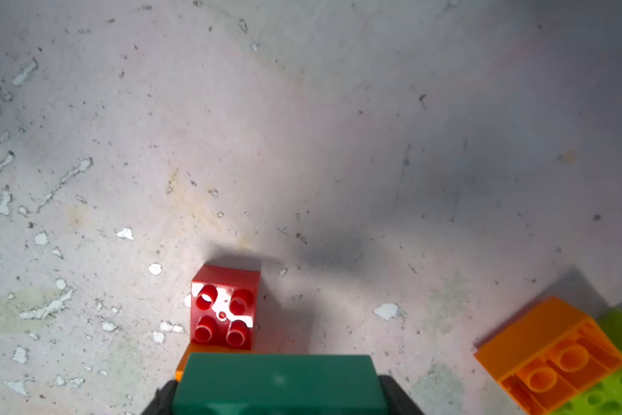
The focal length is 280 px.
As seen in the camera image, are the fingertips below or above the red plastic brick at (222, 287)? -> below
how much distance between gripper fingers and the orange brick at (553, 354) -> 136 mm
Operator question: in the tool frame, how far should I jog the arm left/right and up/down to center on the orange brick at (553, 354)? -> right 131 mm, down 20 mm
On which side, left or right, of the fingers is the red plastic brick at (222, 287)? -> left
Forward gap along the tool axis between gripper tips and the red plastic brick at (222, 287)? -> 44 mm
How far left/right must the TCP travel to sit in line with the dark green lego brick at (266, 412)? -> left 2 mm
